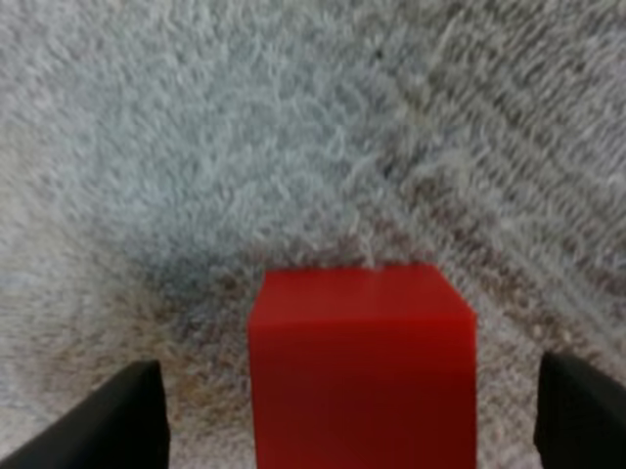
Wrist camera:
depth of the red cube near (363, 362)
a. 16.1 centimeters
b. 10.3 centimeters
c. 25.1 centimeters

b

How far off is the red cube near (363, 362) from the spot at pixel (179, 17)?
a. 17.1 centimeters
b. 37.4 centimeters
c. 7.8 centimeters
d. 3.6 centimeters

c

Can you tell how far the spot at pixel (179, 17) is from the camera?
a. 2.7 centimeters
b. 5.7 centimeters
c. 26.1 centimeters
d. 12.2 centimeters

d

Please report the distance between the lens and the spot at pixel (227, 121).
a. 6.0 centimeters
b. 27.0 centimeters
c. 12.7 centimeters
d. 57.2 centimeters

c

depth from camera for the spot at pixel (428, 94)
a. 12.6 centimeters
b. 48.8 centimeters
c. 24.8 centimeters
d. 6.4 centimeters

a

